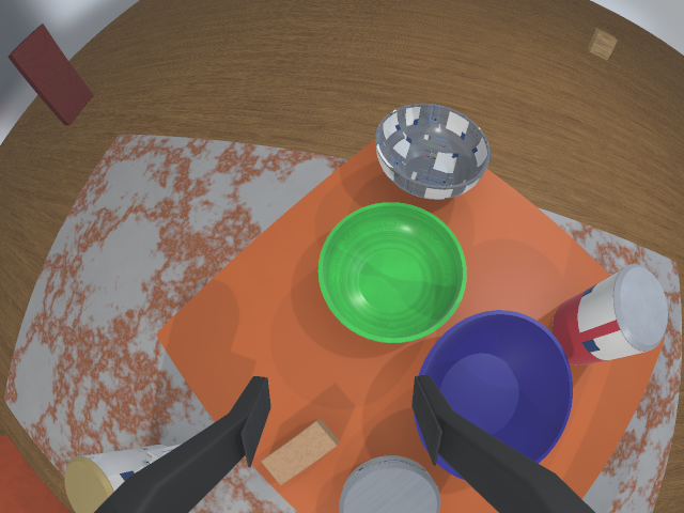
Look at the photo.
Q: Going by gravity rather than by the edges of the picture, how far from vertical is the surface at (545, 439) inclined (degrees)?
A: 17°
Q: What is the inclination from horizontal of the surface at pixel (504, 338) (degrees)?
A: 57°
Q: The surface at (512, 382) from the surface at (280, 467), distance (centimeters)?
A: 22.6 cm
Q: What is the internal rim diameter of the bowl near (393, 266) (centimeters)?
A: 12.5 cm
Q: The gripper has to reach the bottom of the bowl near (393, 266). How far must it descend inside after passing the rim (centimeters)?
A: 3.9 cm
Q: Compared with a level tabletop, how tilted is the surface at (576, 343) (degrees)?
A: 90°
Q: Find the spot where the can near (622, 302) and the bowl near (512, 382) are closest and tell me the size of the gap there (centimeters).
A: 2.6 cm
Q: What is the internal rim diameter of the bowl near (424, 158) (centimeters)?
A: 11.9 cm
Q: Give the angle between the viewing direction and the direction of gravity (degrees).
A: 23°
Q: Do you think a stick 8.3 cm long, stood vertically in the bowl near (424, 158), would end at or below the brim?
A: no
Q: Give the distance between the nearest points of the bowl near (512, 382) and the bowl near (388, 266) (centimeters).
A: 0.9 cm
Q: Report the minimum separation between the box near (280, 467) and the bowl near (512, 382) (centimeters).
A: 7.0 cm
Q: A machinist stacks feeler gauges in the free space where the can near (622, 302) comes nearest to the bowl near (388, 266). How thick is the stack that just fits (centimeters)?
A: 11.3 cm
